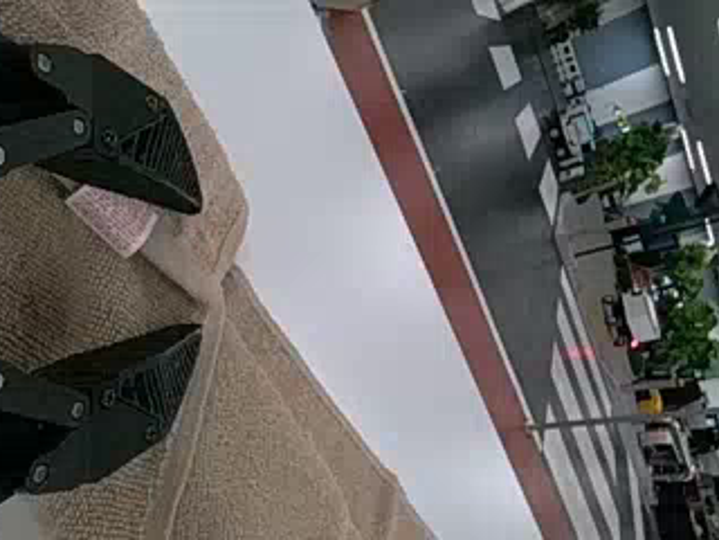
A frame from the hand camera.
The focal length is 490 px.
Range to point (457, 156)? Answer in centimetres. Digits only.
363.7
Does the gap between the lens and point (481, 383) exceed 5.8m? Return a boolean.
false
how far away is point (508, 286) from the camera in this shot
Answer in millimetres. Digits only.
3891
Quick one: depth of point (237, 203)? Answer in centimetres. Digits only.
29.5
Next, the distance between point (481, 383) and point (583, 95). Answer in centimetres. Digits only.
1332.8
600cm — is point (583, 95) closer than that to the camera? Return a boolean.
false
